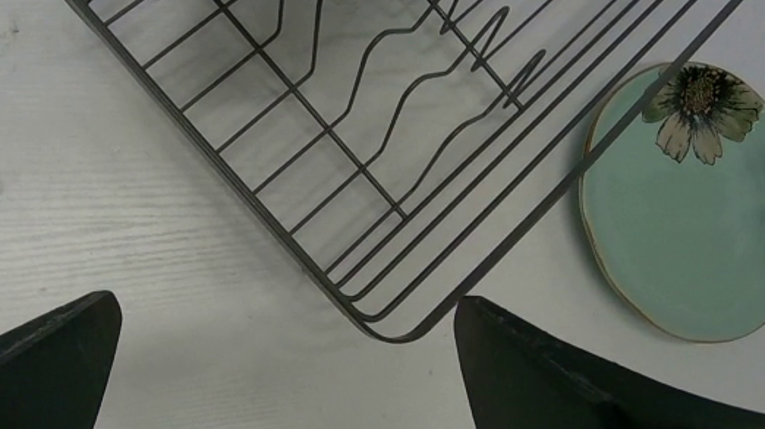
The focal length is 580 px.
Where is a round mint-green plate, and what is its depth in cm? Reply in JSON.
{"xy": [683, 195], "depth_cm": 40.8}
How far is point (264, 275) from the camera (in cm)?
33.4
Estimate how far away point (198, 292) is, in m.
0.324
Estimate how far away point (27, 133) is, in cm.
31.0
